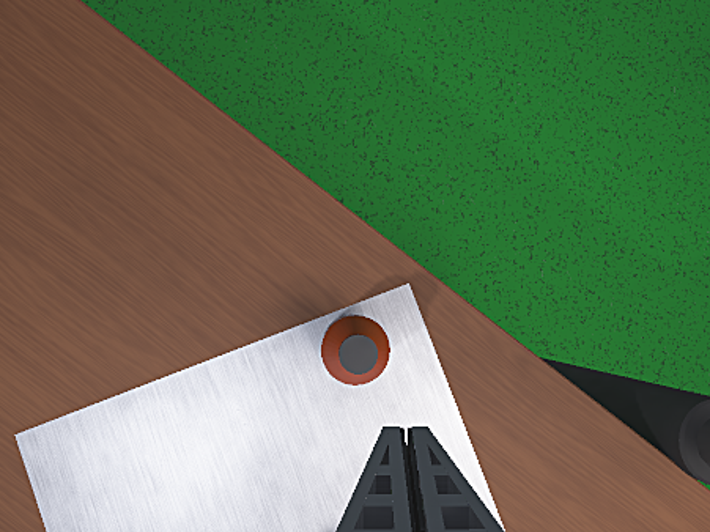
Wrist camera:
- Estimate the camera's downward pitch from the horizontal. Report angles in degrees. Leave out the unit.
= 84
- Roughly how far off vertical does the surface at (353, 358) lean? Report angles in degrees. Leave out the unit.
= 90
